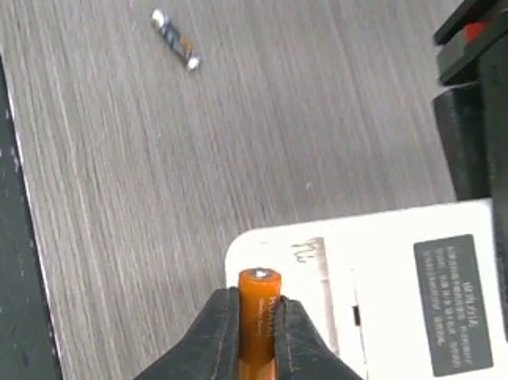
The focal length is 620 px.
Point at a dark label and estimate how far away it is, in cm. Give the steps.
Pixel: (445, 263)
Edge pixels: (442, 238), (463, 372)
Size in the image = sqrt((463 - 442)^2 + (372 - 238)^2) = 136 px
Actual size: about 3.6 cm
Depth = focal length * actual size / size in the image = 620 * 3.6 / 136 = 16.4 cm
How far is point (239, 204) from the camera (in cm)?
39.2
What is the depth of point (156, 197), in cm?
37.6
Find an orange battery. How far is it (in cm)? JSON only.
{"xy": [257, 283], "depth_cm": 14.0}
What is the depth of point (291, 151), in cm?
41.0
